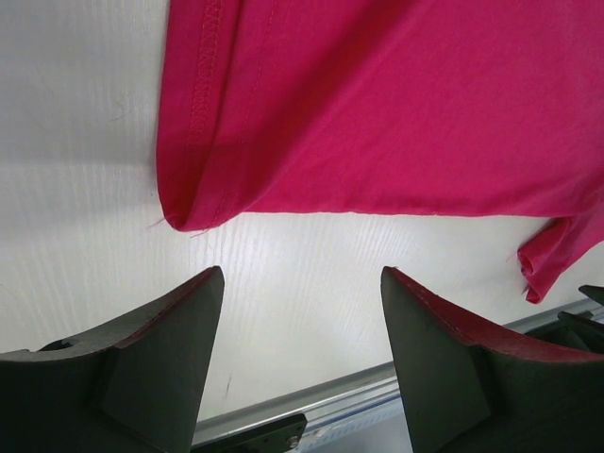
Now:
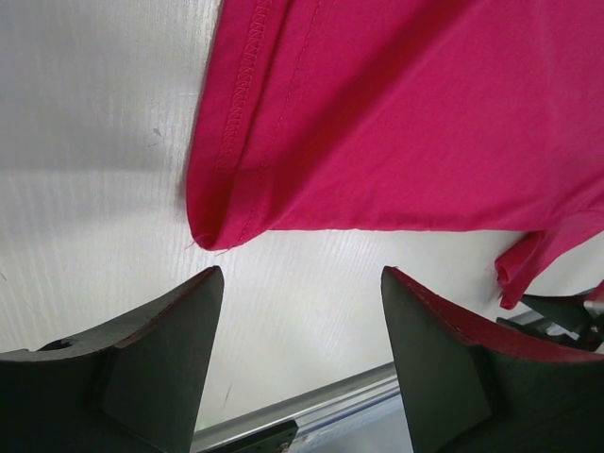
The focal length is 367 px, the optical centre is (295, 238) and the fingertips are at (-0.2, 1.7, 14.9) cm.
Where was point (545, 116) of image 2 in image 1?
[568, 85]
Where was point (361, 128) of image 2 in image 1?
[344, 98]
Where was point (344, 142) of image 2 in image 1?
[326, 114]
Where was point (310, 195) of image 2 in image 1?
[296, 174]
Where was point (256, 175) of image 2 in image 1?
[231, 150]
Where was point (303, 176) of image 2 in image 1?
[281, 152]
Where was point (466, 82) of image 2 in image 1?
[469, 46]
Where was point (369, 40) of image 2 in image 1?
out of view
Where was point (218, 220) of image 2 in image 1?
[189, 200]
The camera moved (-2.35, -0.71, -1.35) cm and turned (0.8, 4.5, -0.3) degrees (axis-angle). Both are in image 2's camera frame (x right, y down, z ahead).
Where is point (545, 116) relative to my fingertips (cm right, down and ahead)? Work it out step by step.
Same point in image 1: (568, 85)
Lens distortion: small
Without the rotation = (568, 85) rotated by (-0.8, -4.5, 0.3) degrees = (525, 100)
Disparity in x = 525 − 545 = -20 px
Pixels from centre = 525 − 295 = 230 px
Depth = (focal length × move right − pixels from centre × move ahead) / disparity = (367 × (-2.35) − 230 × (-1.35)) / (-20) = (-862.45 − (-310.5)) / (-20) = -551.95 / (-20) = 27.6 cm
Right of the camera ≈ 19.6 cm
Down from the camera ≈ -9.5 cm
From the fingertips = (right, down, depth) − fingertips = (19.6, -9.5, 27.6) − (-0.2, 1.7, 14.9) = (19.8, -11.2, 12.7) cm
Is that point where the fingertips would close? no
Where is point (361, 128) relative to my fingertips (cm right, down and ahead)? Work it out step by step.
Same point in image 1: (344, 98)
Lens distortion: small
Without the rotation = (344, 98) rotated by (-0.8, -4.5, 0.3) degrees = (315, 105)
Disparity in x = 315 − 361 = -46 px
Pixels from centre = 315 − 295 = 20 px
Depth = (focal length × move right − pixels from centre × move ahead) / disparity = (367 × (-2.35) − 20 × (-1.35)) / (-46) = (-862.45 − (-27)) / (-46) = -835.45 / (-46) = 18.2 cm
Right of the camera = (x − centre x) × depth / focal length = (361 − 295) × 18.2 / 367 = 3.3 cm
Down from the camera = (y − centre y) × depth / focal length = (128 − 238) × 18.2 / 367 = -5.5 cm
From the fingertips = (right, down, depth) − fingertips = (3.3, -5.5, 18.2) − (-0.2, 1.7, 14.9) = (3.5, -7.2, 3.3) cm
Is that point where the fingertips would close? no
